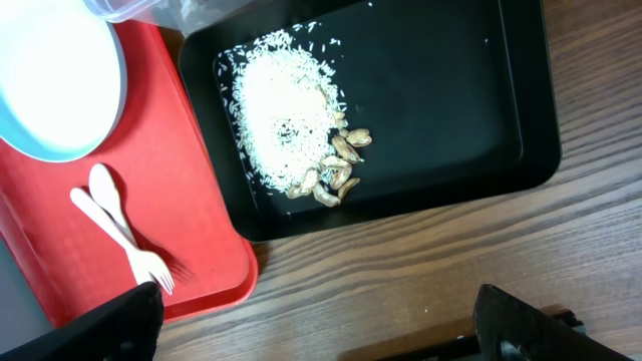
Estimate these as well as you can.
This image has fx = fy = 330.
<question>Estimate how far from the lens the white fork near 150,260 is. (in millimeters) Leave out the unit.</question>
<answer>356</answer>
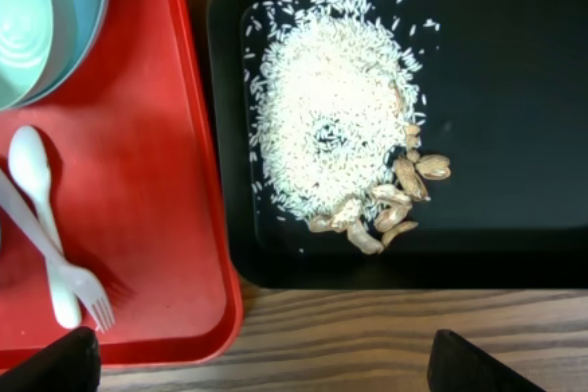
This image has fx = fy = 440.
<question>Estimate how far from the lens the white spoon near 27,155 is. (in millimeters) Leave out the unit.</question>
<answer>315</answer>
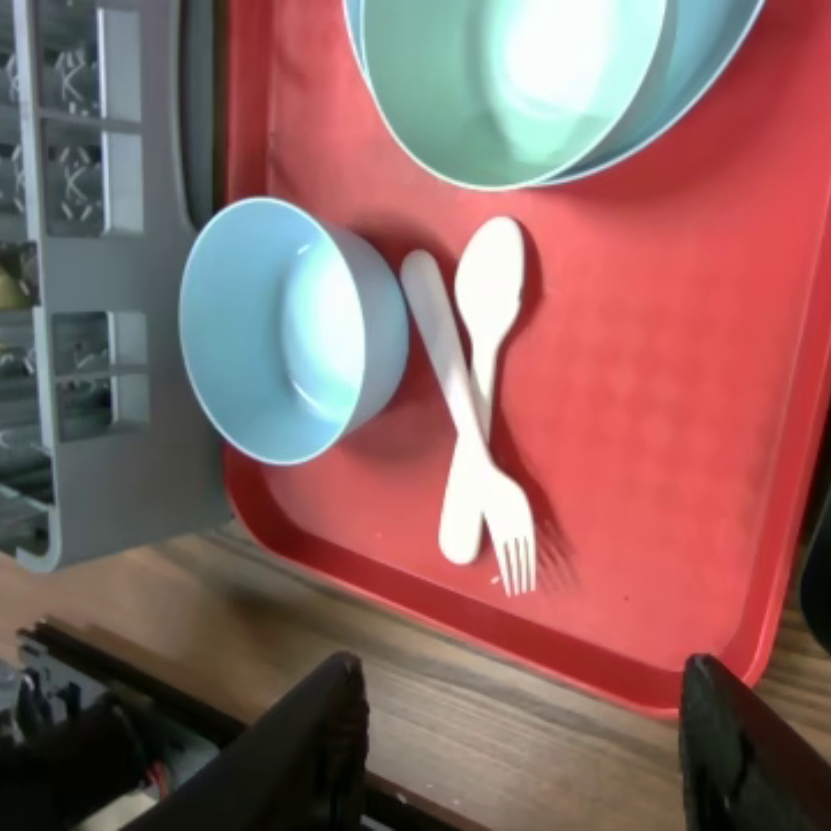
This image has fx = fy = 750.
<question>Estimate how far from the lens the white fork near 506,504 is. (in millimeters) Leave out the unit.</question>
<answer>330</answer>
